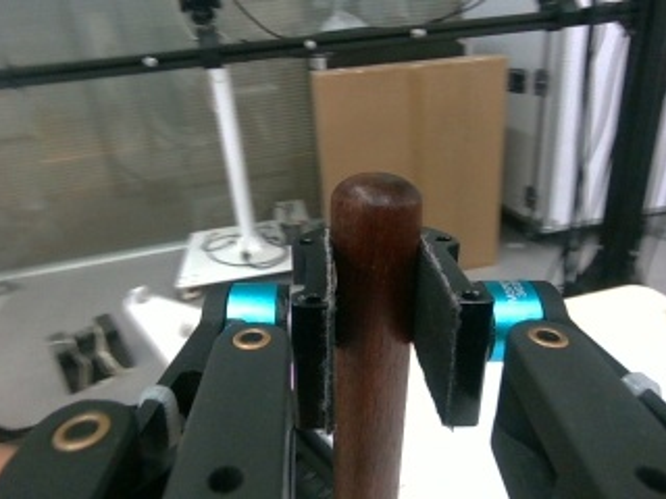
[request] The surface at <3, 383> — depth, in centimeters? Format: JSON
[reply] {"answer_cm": 161.2}
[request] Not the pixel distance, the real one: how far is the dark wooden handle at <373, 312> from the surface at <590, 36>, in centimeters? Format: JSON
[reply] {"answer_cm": 127.3}
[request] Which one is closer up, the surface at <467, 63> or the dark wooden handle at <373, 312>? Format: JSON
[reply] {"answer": "dark wooden handle at <373, 312>"}
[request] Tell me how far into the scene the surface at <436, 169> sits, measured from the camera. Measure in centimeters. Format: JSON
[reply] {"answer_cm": 185.9}
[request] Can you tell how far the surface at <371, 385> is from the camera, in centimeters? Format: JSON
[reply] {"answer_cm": 11.3}
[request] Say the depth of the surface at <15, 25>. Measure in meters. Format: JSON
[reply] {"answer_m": 1.990}
